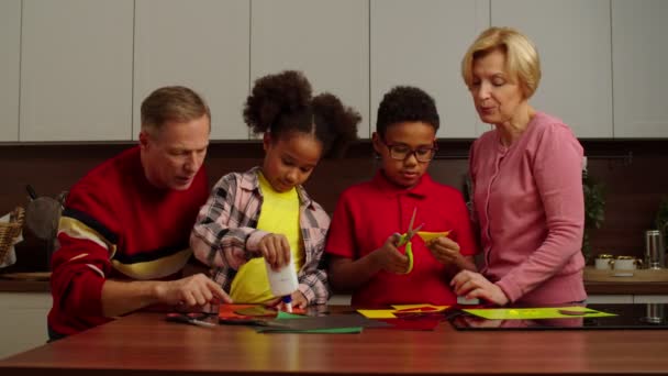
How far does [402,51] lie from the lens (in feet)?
8.79

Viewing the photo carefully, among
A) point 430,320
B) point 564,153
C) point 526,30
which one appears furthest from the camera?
point 526,30

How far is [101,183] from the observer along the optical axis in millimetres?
1447

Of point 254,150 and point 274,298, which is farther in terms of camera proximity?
point 254,150

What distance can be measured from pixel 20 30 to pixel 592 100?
2.26 meters

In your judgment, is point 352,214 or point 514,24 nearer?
point 352,214

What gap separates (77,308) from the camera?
51.4 inches

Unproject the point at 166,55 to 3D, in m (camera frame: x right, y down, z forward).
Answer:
(-0.66, -0.52, 2.71)

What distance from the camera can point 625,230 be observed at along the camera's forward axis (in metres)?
2.91

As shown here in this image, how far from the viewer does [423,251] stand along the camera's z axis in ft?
5.35

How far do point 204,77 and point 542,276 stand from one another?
174 centimetres

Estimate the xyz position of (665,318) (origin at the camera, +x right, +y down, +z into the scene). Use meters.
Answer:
(0.55, 0.22, 1.14)

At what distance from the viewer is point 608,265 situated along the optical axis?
2.48 m

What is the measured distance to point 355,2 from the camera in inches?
106

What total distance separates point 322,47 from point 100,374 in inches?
81.8

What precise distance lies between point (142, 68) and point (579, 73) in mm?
1702

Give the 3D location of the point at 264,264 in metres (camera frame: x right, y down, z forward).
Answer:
(-0.14, 0.15, 1.40)

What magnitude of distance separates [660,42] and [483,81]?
1526 mm

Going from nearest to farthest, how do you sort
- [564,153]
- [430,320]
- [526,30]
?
1. [430,320]
2. [564,153]
3. [526,30]

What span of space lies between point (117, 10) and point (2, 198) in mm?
1020

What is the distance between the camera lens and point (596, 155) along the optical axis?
2867 millimetres

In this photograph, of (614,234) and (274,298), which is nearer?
(274,298)

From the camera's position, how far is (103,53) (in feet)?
8.93
